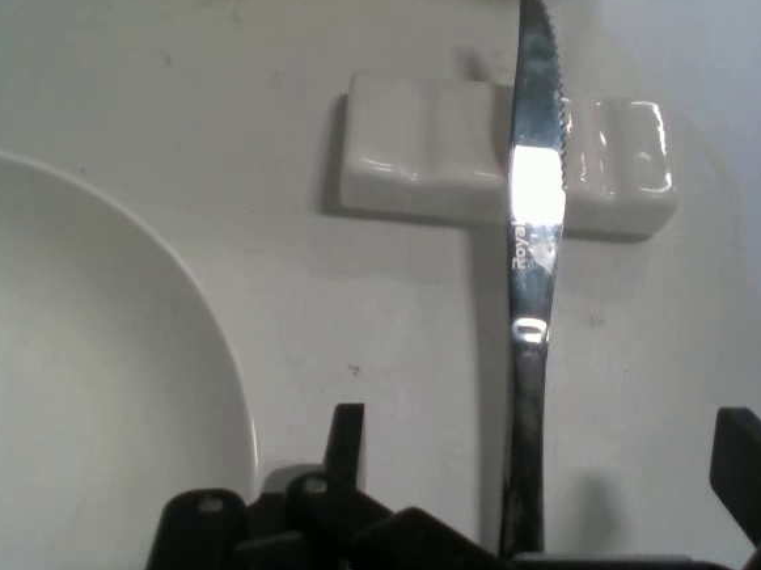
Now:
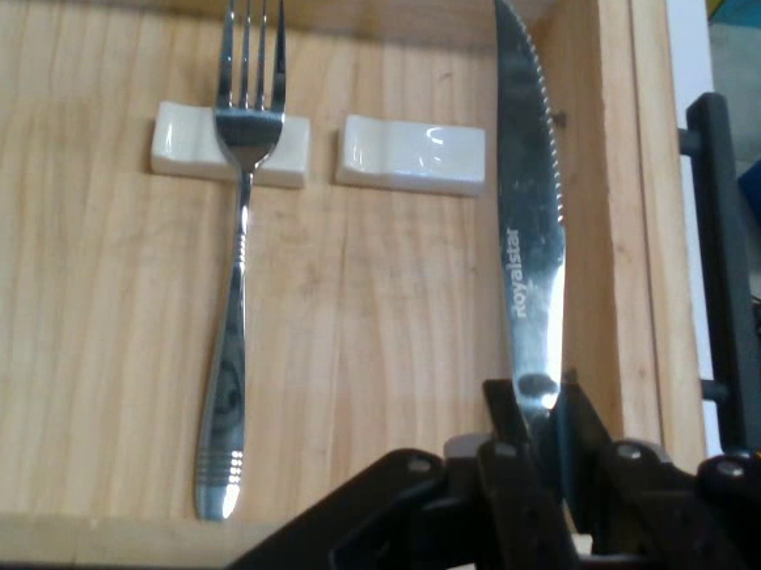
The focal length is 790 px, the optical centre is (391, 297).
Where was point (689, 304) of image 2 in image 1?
out of view
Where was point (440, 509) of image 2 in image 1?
moved
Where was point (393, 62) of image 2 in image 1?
out of view
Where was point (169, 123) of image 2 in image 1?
out of view
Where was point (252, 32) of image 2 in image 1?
out of view
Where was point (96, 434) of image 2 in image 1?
out of view
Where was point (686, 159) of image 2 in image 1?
out of view
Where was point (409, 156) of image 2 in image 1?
out of view
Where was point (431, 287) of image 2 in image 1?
out of view
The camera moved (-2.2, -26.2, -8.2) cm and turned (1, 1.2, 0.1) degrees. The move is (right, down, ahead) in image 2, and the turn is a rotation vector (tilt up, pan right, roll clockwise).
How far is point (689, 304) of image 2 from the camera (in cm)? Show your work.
In image 1: out of view, so can't triangulate
Estimated depth ≈ 31.2 cm
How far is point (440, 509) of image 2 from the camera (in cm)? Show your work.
In image 1: it moved, so can't triangulate
Estimated depth ≈ 13.2 cm
